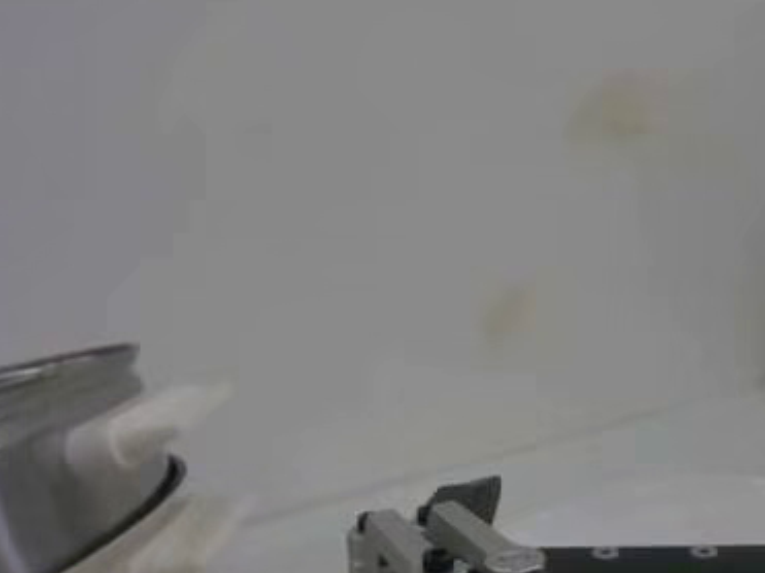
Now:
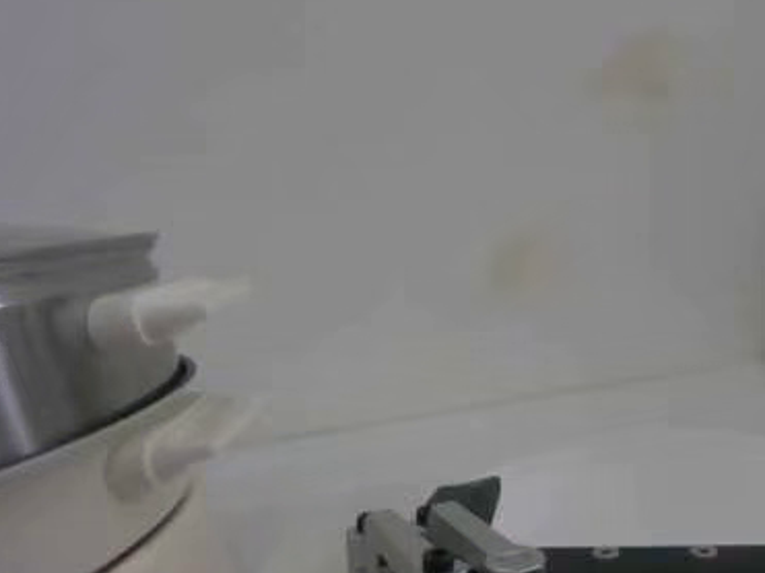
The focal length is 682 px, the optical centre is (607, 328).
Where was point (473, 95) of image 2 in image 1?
[449, 156]
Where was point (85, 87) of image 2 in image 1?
[75, 190]
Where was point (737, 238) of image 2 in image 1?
[726, 267]
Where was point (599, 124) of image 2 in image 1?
[576, 171]
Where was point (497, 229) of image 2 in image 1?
[486, 284]
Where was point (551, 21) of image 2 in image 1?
[519, 76]
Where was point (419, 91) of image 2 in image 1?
[396, 158]
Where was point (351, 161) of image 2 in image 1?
[336, 233]
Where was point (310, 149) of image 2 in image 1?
[295, 226]
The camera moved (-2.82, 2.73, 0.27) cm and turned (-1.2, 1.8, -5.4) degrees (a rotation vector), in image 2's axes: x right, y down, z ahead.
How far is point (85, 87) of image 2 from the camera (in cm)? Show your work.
Same point in image 1: (75, 190)
Lens distortion: too large to triangulate
Estimated depth ≈ 57.7 cm
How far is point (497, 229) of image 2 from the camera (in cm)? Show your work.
Same point in image 1: (486, 284)
Lens distortion: small
Corrected for the turn = (486, 284) rotated by (1.2, -1.8, 5.4) degrees = (469, 257)
Disparity in x = 469 - 497 = -28 px
Pixels from centre = 469 - 607 = -138 px
Depth = (focal length × move right - pixels from centre × move ahead) / disparity = (682 × (-2.82) - (-138) × 0.27) / (-28) = (-1923.24 - (-37.26)) / (-28) = -1885.98 / (-28) = 67.4 cm
